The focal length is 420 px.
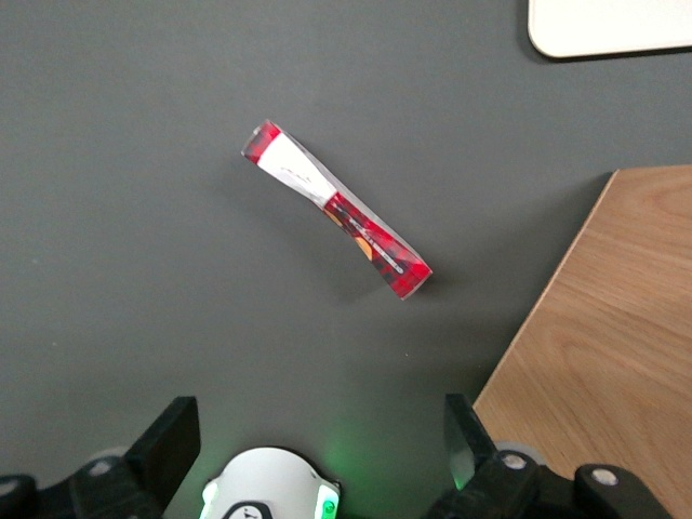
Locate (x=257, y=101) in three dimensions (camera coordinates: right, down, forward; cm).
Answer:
(-10.3, -18.5, 47.2)

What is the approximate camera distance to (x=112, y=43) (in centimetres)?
46.6

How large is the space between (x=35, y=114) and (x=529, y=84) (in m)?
0.564

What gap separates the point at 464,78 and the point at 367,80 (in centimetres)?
10.6

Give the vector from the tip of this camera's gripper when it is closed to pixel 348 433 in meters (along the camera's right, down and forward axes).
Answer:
(0.011, 0.172, 0.395)

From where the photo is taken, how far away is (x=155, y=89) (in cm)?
47.4

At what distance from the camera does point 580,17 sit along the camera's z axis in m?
0.434

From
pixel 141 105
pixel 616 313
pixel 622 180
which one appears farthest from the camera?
pixel 141 105

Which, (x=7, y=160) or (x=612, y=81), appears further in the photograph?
(x=7, y=160)

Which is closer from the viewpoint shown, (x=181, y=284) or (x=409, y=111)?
(x=409, y=111)

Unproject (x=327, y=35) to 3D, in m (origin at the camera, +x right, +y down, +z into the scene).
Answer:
(-0.024, -0.250, 0.453)

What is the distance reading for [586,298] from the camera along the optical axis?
40.8 cm

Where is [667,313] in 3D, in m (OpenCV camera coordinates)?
(0.235, 0.035, 0.308)

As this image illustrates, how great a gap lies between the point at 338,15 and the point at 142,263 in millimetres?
370

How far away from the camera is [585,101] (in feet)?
1.488

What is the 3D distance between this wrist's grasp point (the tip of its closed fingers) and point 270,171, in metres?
0.269

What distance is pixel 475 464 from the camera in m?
0.112

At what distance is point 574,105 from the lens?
455 millimetres

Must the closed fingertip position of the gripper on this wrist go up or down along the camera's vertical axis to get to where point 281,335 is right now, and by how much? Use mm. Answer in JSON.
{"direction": "down", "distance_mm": 37}

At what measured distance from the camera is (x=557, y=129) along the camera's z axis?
0.461 m

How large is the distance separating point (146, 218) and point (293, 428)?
1.081 ft

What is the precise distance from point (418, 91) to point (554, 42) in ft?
0.485

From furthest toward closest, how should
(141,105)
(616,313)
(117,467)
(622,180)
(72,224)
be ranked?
(72,224), (141,105), (622,180), (616,313), (117,467)

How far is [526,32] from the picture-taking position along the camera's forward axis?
1.452 ft

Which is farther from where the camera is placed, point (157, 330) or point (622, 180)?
point (157, 330)

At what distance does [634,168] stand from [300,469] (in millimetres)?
548

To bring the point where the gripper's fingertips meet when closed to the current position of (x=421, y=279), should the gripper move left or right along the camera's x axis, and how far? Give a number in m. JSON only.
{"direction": "right", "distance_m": 0.082}
